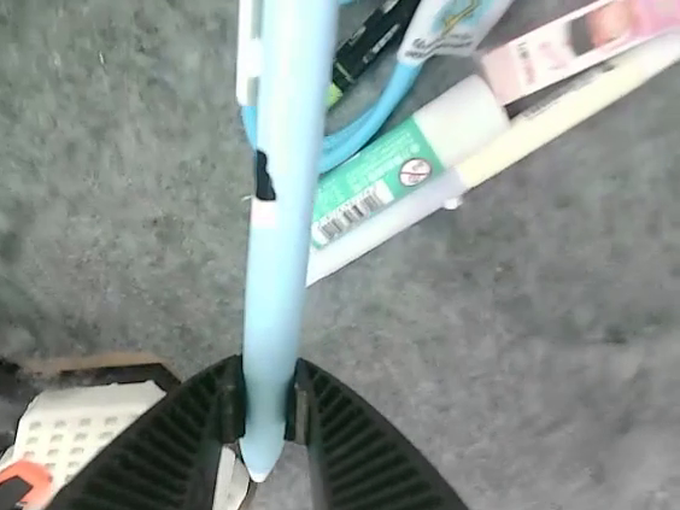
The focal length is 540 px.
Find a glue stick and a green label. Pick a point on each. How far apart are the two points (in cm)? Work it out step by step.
Glue stick: at (467, 117), depth ≈ 15.8 cm
Green label: at (386, 171), depth ≈ 16.5 cm
Gap in the image plane ≈ 2.6 cm
Depth gap = 16.5 − 15.8 = 0.7 cm
Total distance = √(gap in the image plane² + depth gap²) = √(2.6² + 0.7²) = 2.7 cm
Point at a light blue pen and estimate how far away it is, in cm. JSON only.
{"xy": [295, 51], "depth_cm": 9.0}
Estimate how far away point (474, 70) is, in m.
0.17
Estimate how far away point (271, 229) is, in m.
0.11
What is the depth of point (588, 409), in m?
0.22
